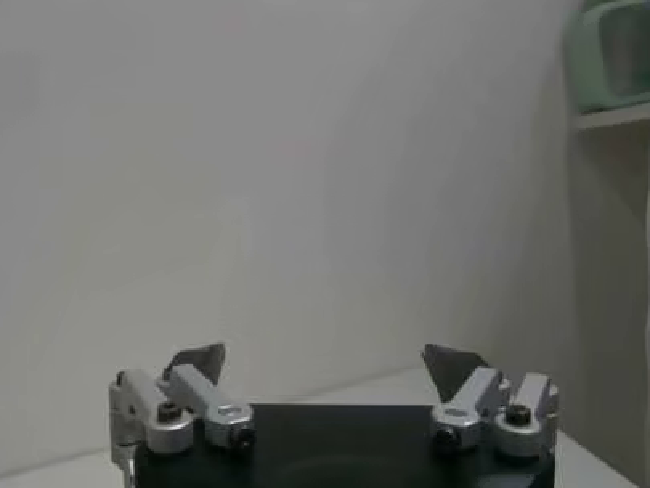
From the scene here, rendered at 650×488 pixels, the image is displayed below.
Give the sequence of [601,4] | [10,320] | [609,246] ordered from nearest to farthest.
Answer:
1. [10,320]
2. [601,4]
3. [609,246]

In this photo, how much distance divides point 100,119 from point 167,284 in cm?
21.6

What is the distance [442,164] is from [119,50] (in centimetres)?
43.0

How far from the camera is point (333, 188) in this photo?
26.66 inches

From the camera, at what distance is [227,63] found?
63.6cm

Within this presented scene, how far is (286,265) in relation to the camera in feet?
2.220

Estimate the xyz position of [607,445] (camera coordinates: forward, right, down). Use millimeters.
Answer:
(795, 414, 295)

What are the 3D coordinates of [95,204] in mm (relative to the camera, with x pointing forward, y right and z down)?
(623, -279, -48)

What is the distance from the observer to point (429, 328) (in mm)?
725

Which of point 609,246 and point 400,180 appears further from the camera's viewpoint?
point 609,246

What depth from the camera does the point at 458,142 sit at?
27.70 inches

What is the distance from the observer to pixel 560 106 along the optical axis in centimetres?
72.5

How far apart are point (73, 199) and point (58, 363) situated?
0.203 metres

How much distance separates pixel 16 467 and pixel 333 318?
1.429ft

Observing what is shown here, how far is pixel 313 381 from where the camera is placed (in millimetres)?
701

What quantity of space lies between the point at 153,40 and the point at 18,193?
24.3cm

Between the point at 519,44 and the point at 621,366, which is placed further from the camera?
the point at 621,366

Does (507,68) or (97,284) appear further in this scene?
(507,68)

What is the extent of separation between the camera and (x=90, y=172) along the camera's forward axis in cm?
61.8

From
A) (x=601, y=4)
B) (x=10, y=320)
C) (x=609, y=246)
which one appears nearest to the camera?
(x=10, y=320)

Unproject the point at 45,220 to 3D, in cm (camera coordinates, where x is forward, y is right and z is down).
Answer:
(61.4, -33.6, -2.8)

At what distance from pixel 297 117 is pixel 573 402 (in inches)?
22.20

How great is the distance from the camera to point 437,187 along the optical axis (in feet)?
2.312
